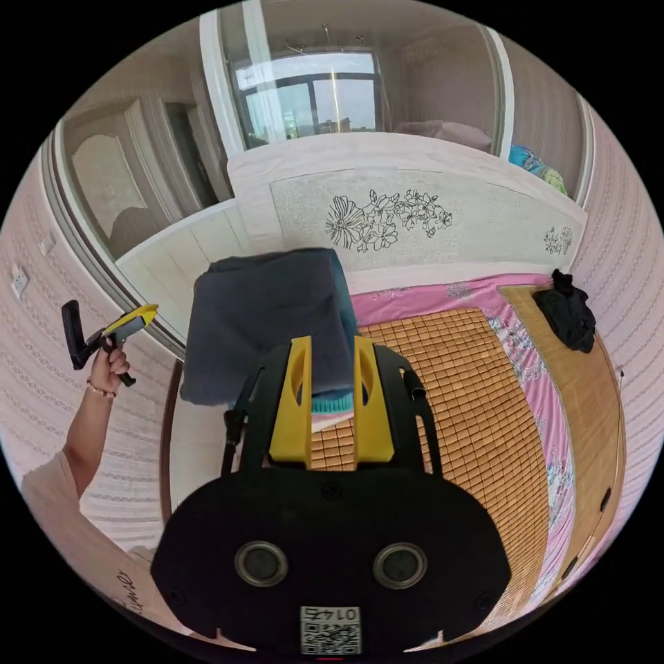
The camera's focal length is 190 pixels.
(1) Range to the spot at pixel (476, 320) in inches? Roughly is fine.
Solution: 24 inches.
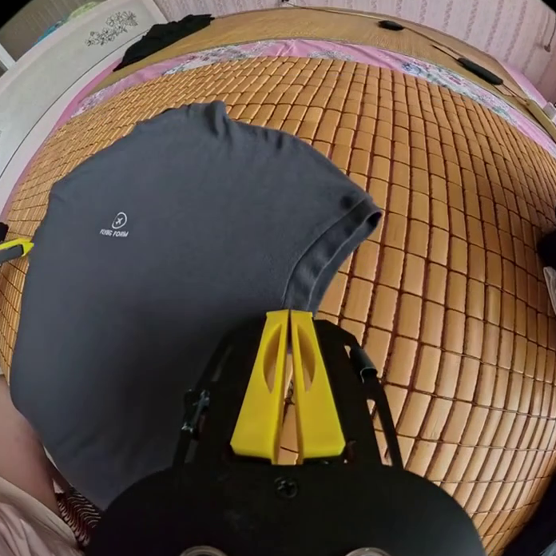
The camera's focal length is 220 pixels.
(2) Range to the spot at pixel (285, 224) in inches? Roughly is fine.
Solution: 8 inches.
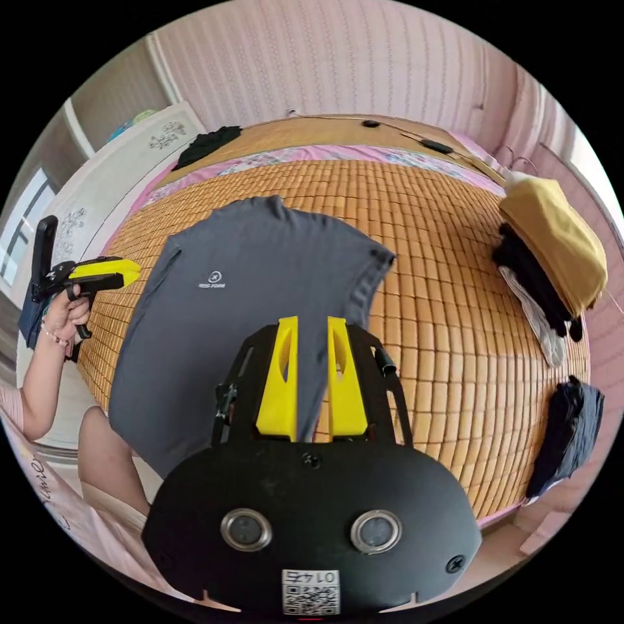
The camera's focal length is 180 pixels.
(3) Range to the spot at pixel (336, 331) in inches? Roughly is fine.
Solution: 4 inches.
